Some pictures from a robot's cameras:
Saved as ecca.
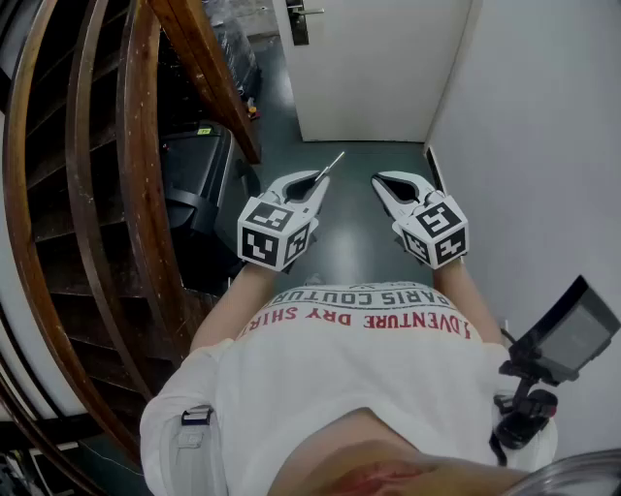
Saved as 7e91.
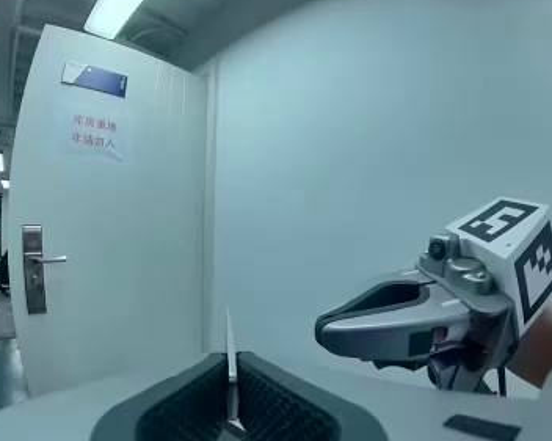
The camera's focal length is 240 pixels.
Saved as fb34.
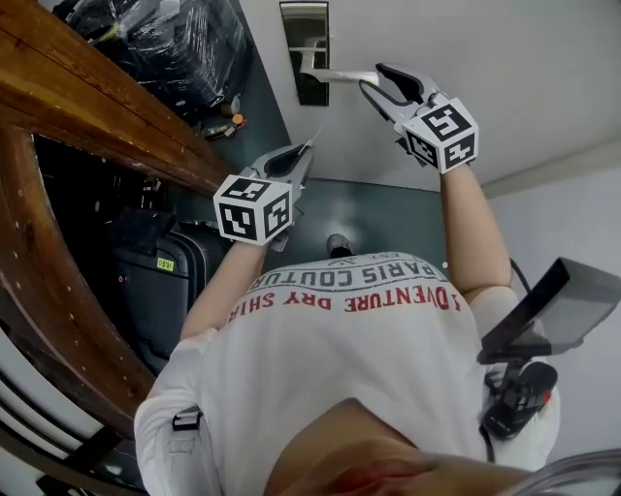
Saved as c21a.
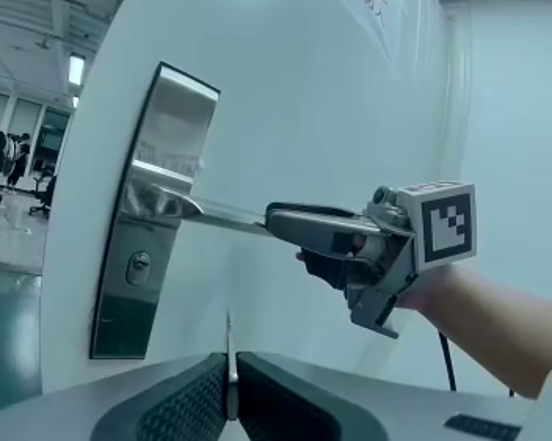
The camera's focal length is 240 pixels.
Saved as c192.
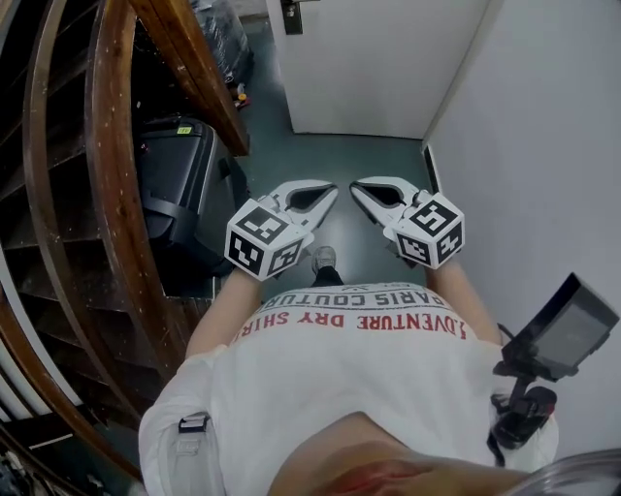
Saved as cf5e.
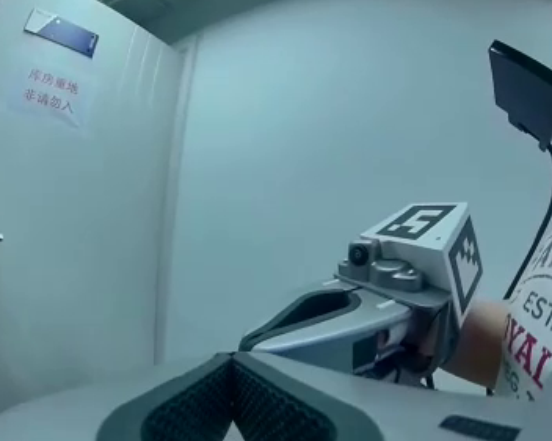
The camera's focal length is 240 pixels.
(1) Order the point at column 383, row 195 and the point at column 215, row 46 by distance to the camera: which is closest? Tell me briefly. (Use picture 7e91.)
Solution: the point at column 383, row 195
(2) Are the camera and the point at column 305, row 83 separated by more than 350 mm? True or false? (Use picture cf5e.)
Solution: True
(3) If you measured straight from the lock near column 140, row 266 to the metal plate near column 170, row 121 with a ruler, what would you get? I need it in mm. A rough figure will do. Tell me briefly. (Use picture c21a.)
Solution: Best guess: 149 mm.
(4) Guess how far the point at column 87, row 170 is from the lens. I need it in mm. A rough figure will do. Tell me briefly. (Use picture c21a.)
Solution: 166 mm from the camera.
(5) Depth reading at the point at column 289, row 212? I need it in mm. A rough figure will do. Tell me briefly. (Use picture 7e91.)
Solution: Somewhere near 965 mm.
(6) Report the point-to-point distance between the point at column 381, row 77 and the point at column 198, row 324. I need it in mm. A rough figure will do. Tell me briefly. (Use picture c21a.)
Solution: The distance is about 557 mm.
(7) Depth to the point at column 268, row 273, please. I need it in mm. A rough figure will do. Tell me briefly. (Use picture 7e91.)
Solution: Its depth is about 998 mm.
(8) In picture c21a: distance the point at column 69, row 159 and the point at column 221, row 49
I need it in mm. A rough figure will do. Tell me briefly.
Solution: Straight line: 195 mm.
